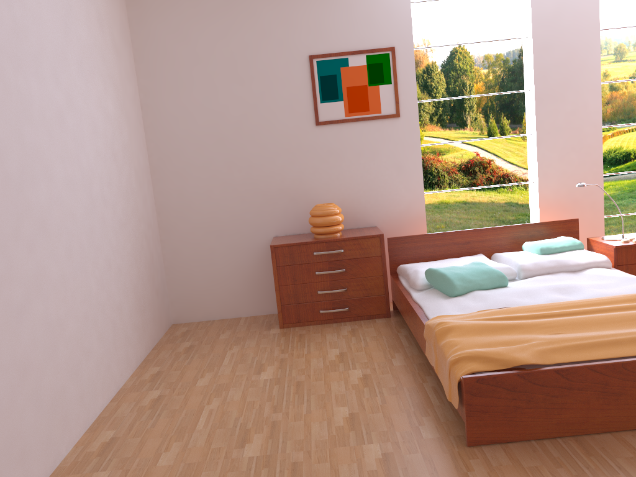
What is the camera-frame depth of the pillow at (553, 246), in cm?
387.5
